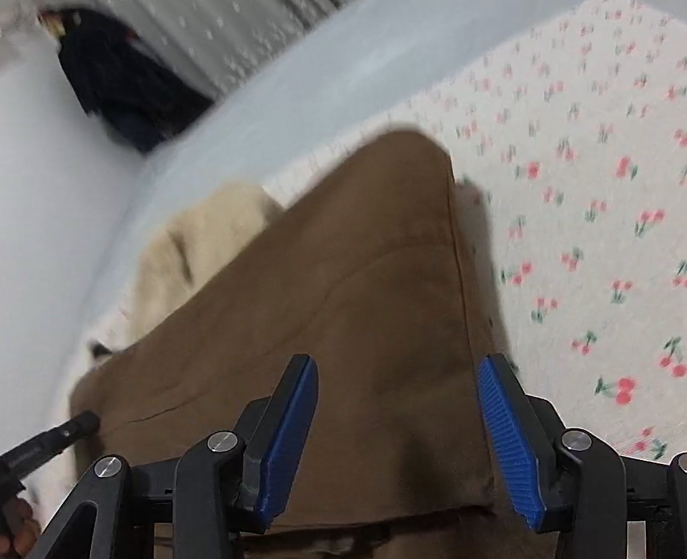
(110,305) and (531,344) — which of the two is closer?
(531,344)

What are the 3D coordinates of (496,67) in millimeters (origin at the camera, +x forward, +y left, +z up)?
(340, -146, 209)

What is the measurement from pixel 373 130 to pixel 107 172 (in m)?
2.153

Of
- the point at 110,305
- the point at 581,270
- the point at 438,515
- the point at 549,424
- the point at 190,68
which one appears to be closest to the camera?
the point at 549,424

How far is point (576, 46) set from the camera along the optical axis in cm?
27.7

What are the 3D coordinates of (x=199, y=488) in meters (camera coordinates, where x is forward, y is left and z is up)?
(0.067, 0.029, -0.040)

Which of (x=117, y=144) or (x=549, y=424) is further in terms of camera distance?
(x=117, y=144)

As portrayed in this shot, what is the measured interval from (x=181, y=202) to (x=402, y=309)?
742 mm

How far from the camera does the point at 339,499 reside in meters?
0.159

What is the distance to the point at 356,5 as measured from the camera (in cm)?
95.4

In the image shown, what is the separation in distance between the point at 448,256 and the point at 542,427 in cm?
12.8

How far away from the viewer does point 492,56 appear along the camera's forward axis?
357mm

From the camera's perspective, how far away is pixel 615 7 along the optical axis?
265mm

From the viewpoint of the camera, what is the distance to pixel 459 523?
0.442ft

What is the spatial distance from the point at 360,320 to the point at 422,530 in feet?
0.328

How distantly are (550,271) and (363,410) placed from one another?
12.2 centimetres

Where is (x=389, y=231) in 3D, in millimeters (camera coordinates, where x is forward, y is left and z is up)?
(210, -24, 25)

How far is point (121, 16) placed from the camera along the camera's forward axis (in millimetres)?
1779

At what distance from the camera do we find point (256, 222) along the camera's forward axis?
335 mm

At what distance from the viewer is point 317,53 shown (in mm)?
834

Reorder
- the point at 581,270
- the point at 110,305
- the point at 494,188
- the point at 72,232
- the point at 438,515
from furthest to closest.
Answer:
the point at 72,232, the point at 110,305, the point at 494,188, the point at 581,270, the point at 438,515

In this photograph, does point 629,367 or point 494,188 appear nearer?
point 629,367

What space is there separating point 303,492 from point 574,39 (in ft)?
1.354
